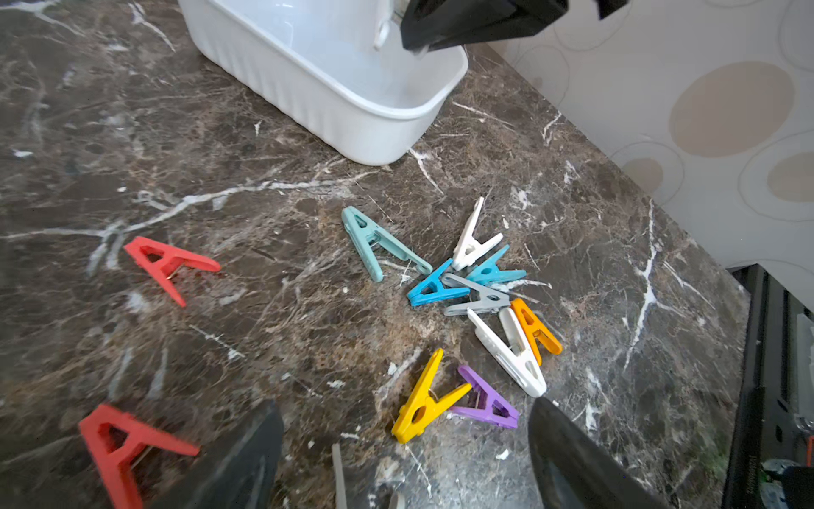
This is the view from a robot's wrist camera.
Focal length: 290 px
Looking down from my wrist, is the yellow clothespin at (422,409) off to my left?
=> no
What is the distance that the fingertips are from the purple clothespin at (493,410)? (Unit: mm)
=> about 127 millimetres
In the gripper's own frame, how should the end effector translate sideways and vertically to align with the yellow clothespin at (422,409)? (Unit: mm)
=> right 11 millimetres / down 68 millimetres
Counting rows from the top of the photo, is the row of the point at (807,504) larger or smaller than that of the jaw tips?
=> larger
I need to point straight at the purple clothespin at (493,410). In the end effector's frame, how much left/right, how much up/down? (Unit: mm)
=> right 61 millimetres / down 90 millimetres
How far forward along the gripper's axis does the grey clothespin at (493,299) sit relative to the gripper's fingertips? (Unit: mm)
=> about 124 millimetres
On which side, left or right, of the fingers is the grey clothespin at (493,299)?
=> right
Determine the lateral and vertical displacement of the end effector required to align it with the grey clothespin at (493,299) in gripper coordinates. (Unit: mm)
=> right 71 millimetres / down 45 millimetres
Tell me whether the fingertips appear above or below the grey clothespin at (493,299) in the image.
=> below
